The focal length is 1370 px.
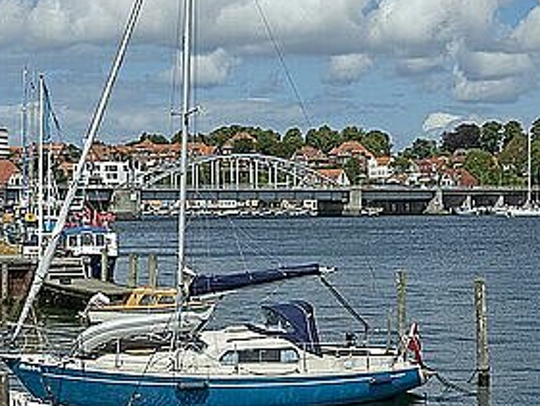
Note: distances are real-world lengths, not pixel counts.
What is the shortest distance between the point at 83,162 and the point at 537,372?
15796 millimetres

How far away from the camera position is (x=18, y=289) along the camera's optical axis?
6327 centimetres

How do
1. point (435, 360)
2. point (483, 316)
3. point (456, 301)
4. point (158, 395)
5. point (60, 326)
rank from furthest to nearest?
point (456, 301) > point (60, 326) > point (435, 360) > point (483, 316) > point (158, 395)

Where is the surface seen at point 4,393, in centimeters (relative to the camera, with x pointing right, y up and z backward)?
(-445, -319, -2310)

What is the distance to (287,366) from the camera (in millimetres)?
34394

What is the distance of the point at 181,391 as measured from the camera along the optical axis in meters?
33.0

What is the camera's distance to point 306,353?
3589cm

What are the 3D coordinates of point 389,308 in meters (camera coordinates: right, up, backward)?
(5.82, -5.17, -67.08)

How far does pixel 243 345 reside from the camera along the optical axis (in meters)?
34.2

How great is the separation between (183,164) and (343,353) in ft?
21.8

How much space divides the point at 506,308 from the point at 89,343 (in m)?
34.6

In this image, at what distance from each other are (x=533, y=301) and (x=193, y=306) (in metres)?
29.5

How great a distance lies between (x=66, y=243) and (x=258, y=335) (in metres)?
39.0

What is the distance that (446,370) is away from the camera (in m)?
43.8

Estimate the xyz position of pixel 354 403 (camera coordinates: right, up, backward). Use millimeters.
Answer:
(2173, -5135, -35312)

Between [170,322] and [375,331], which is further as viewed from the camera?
[375,331]

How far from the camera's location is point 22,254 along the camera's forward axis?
6906 centimetres

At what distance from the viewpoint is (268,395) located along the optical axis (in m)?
33.7

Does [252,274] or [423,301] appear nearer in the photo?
[252,274]

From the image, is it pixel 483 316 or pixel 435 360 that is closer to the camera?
pixel 483 316

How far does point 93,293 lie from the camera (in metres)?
58.3

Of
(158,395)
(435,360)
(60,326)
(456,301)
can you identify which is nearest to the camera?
(158,395)

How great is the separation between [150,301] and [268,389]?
18.3 metres
